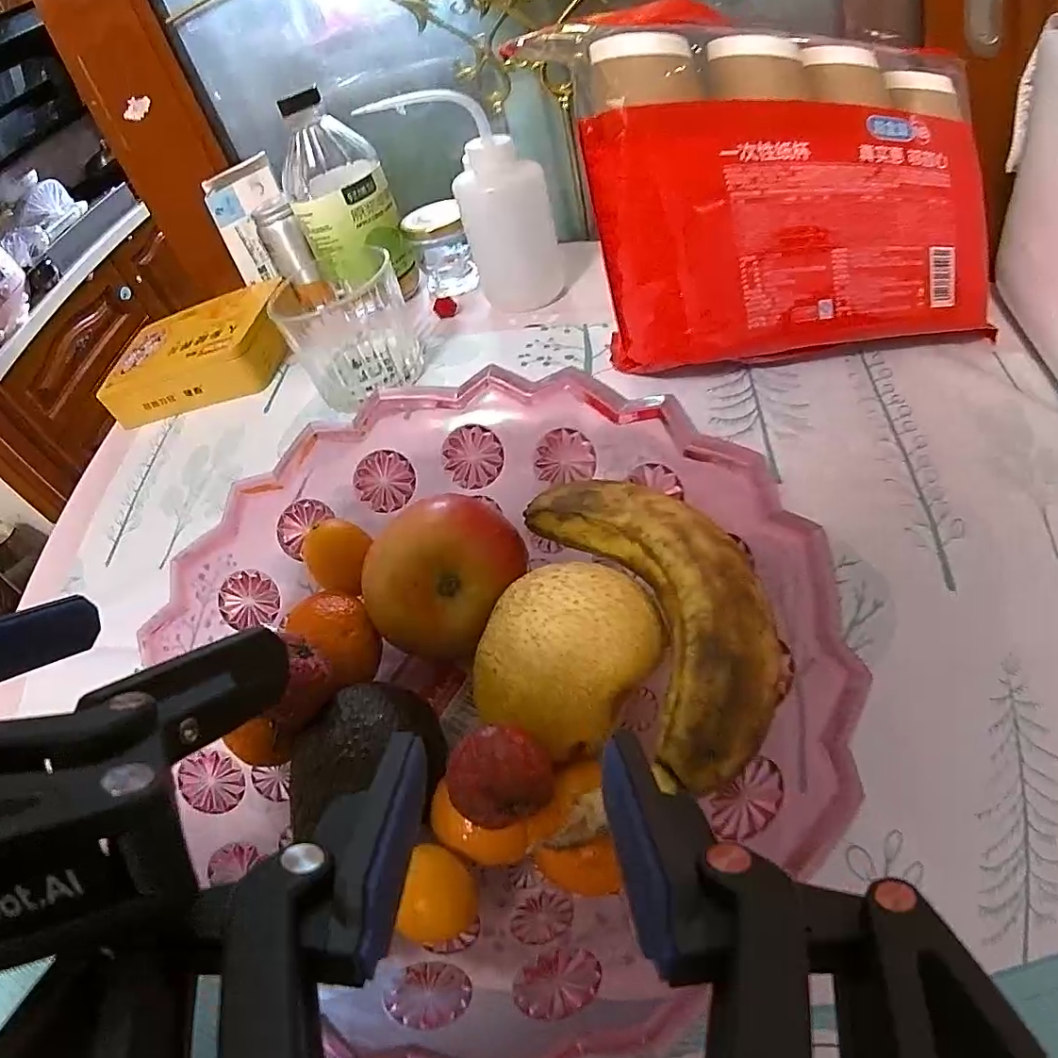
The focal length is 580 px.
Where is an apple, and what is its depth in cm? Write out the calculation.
Location: (444, 559)
Endpoints: (392, 644), (484, 502)
Size in pixels = √((484 − 392)² + (644 − 502)²) = 169 px
Real size ≈ 6.5 cm
Distance from the camera = focal length × real size / size in pixels = 580 × 6.5 / 169 = 22.3 cm
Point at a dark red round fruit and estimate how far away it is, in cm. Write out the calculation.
Location: (497, 768)
Endpoints: (449, 799), (545, 751)
Size in pixels = √((545 − 449)² + (799 − 751)²) = 107 px
Real size ≈ 3.3 cm
Distance from the camera = focal length × real size / size in pixels = 580 × 3.3 / 107 = 17.9 cm
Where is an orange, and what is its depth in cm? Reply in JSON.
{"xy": [334, 623], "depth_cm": 22.1}
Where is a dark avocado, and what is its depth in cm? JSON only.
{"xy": [334, 759], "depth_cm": 18.6}
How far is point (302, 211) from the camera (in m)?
0.330
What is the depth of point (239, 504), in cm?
24.6
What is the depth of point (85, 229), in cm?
91.0
